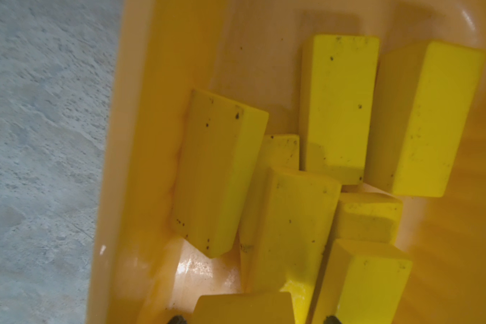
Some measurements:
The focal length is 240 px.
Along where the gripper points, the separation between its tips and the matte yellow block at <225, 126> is 27 mm.
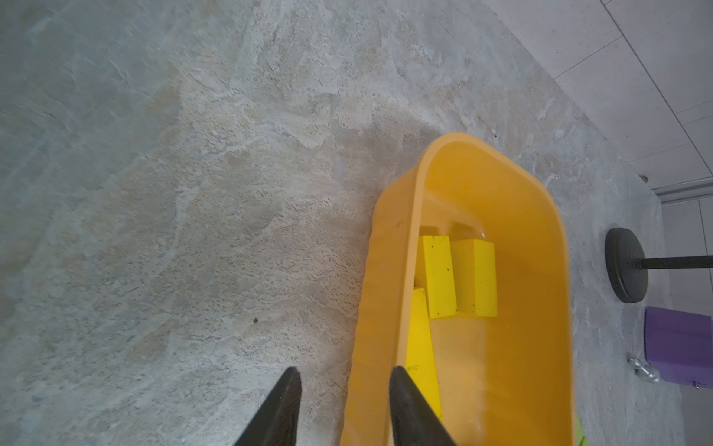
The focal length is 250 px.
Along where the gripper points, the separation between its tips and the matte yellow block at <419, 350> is 62 mm.
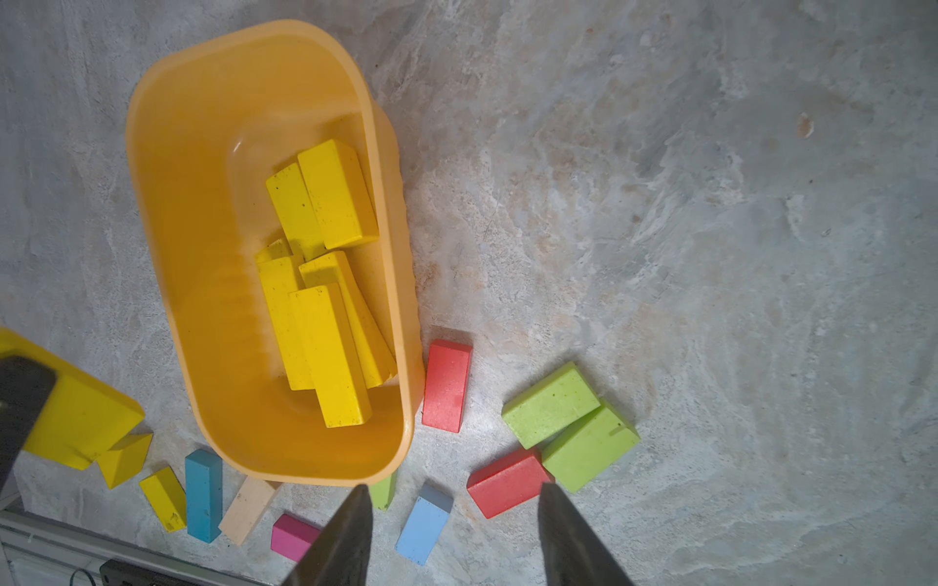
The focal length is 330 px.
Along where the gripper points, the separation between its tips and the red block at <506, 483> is 100 mm.
